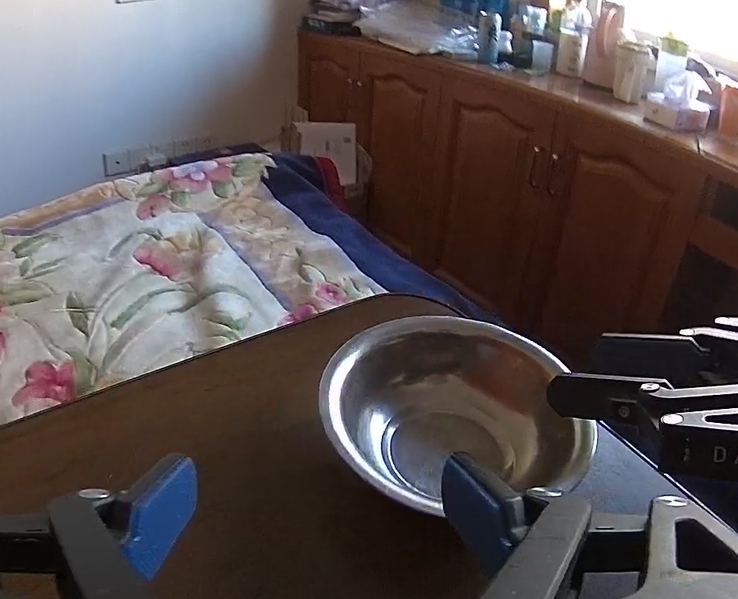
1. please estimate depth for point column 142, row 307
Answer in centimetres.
82.3cm.
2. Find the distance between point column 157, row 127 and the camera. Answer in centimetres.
182.9cm.
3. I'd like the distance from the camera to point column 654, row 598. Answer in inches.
2.4in.
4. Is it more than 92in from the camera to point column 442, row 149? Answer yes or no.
No.
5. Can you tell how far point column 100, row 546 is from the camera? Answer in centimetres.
7.4cm.
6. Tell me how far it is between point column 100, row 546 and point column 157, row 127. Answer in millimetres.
1983mm.
